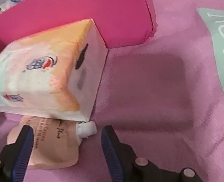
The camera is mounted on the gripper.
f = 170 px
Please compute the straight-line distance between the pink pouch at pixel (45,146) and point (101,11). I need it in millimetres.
128 mm

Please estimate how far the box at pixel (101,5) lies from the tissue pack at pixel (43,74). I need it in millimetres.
80 mm

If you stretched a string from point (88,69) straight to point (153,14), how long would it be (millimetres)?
100 mm

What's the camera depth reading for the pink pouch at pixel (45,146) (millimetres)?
125 mm

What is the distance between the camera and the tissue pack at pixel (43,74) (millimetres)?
116 mm

